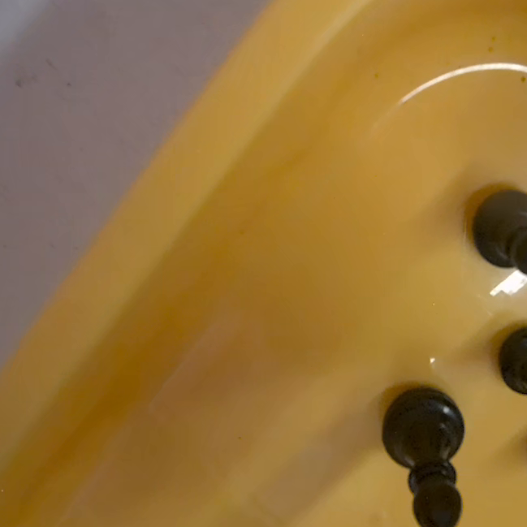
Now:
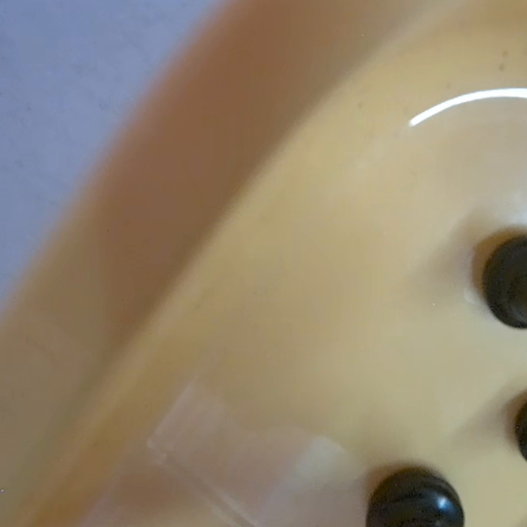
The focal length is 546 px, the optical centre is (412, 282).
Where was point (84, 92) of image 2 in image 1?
[163, 59]
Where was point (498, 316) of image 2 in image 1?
[485, 256]
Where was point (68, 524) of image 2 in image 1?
[126, 419]
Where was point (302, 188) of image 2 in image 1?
[329, 142]
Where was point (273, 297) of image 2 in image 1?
[301, 232]
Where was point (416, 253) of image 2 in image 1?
[419, 201]
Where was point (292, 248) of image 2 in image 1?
[319, 191]
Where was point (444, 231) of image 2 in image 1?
[442, 183]
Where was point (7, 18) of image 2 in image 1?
out of view
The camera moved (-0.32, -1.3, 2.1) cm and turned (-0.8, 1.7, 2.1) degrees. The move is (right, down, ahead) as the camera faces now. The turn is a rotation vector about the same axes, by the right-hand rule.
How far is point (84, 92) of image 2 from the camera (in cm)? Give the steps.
In image 1: (163, 59)
Lens distortion: small, but non-square pixels can throw off triangulation
Estimated depth: about 8.2 cm
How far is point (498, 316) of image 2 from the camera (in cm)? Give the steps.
In image 1: (485, 256)
Lens distortion: small
Without the rotation = (485, 256) rotated by (0.8, -1.7, -2.1) degrees = (467, 246)
Shift in y = 246 - 316 = -70 px
Pixels from centre = 246 - 282 = -36 px
Depth = (focal length * move down - pixels from centre * move ahead) / shift = (546 * (-1.3) - (-36) * 2.1) / (-70) = (-709.8 - (-75.6)) / (-70) = -634.2 / (-70) = 9.1 cm
